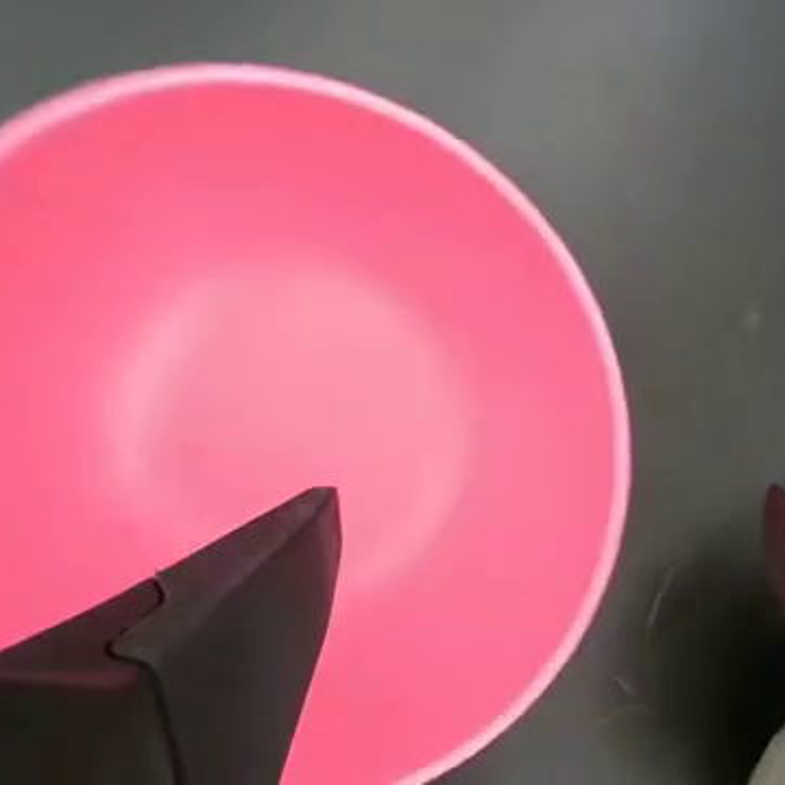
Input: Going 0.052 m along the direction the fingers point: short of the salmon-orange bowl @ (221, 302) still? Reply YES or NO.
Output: YES
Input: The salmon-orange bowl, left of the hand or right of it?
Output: left
